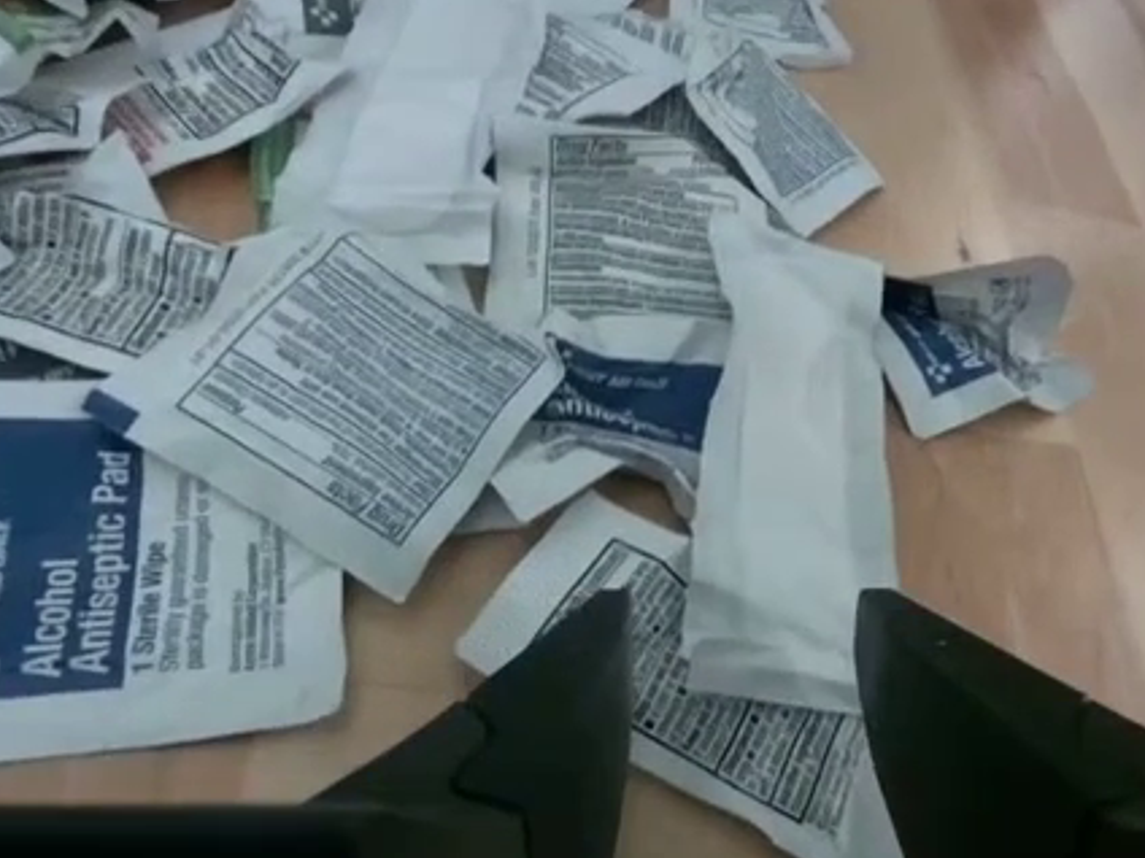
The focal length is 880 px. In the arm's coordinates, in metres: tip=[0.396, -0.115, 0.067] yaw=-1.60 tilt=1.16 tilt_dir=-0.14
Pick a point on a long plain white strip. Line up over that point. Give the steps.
Long plain white strip: pixel (787, 451)
Going straight down, the gripper lands at: (729, 675)
Error right in the picture ≈ 0.007 m
Error up in the picture ≈ 0.035 m
Picture right, in the arm's axes = (cos(yaw), sin(yaw)) = (cos(-1.60), sin(-1.60)) = (-0.029, -1.000)
Picture up, in the arm's axes = (-sin(yaw), cos(yaw)) = (1.000, -0.029)
Move = error right × picture right + error up × picture up = 0.007 × (-0.029, -1.000) + 0.035 × (1.000, -0.029) = (0.035, -0.008) m
New position = tip + move = (0.396, -0.115) + (0.035, -0.008) = (0.431, -0.123) m
Distance to move = √(0.035² + (-0.008)²) = 0.036 m
Lined up already (within 0.02 m)? 0.036 ≥ 0.02, so no
